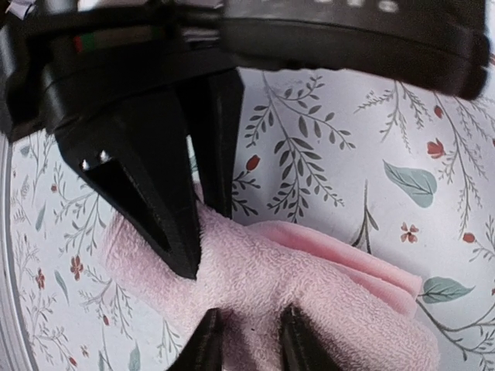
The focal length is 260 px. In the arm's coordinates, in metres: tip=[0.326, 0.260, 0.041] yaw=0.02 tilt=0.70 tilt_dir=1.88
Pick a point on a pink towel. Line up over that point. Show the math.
Pink towel: at (251, 276)
Spot straight below the gripper: (252, 318)
Error right in the picture ≈ 0.001 m
Error up in the picture ≈ 0.018 m
Picture right, in the arm's axes = (cos(yaw), sin(yaw)) = (cos(0.02), sin(0.02)) = (1.000, 0.020)
Picture up, in the arm's axes = (-sin(yaw), cos(yaw)) = (-0.020, 1.000)
Move = error right × picture right + error up × picture up = 0.001 × (1.000, 0.020) + 0.018 × (-0.020, 1.000) = (0.001, 0.018) m
Goal = tip + move = (0.326, 0.260) + (0.001, 0.018) = (0.327, 0.278) m
Length of the move = √(0.001² + 0.018²) = 0.018 m
Lined up already (within 0.02 m)? 0.018 < 0.02, so yes
